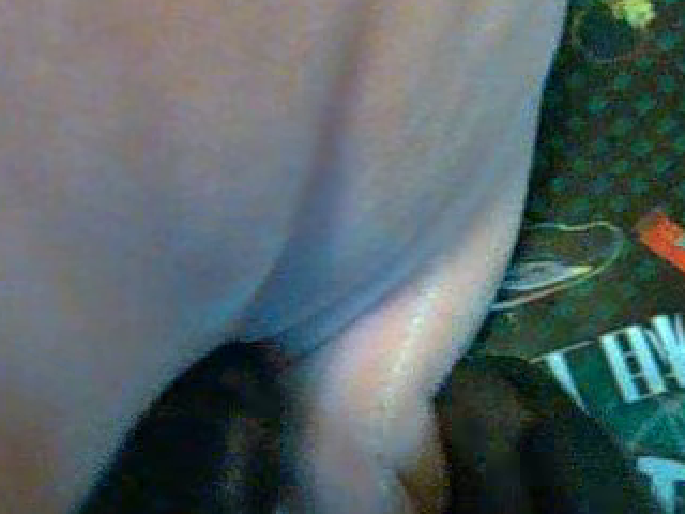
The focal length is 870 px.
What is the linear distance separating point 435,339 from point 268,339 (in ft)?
0.063

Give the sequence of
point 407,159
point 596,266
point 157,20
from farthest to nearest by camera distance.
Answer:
point 596,266 > point 407,159 > point 157,20

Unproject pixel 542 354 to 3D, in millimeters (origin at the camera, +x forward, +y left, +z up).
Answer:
(104, -23, -12)

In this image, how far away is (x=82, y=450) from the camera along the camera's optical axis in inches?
2.55

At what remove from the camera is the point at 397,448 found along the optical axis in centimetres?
9.3

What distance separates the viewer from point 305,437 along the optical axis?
3.68 inches

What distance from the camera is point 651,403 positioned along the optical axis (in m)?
0.100

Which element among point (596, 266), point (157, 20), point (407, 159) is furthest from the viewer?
point (596, 266)

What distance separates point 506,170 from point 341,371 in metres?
0.032

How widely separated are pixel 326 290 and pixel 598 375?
0.036m

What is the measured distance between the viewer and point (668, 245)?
0.346 ft

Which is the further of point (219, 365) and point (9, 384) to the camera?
point (219, 365)

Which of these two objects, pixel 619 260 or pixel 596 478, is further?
pixel 619 260

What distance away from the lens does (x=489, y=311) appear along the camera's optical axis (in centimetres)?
11.2

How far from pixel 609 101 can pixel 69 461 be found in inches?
3.11

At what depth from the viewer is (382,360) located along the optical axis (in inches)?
3.70

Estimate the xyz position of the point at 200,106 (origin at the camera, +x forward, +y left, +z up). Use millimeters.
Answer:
(61, 10, 11)

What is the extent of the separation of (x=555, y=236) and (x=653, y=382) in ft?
0.066

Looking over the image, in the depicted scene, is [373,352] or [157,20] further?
[373,352]

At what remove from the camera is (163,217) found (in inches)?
2.48

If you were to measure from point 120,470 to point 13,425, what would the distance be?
1.1 cm

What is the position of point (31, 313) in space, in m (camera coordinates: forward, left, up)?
(0.058, 0.021, -0.004)

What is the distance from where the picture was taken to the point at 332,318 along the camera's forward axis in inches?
3.67
